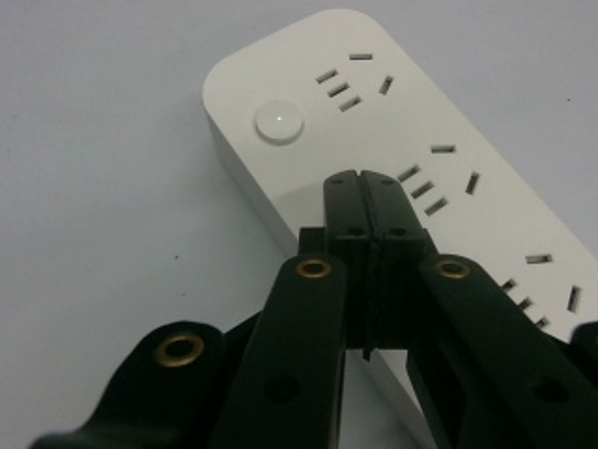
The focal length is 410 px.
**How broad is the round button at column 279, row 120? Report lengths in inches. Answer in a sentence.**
Width-wise, the round button at column 279, row 120 comes in at 0.6 inches.

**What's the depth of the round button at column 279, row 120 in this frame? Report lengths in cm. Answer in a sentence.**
The round button at column 279, row 120 appears at a camera distance of 12.3 centimetres.

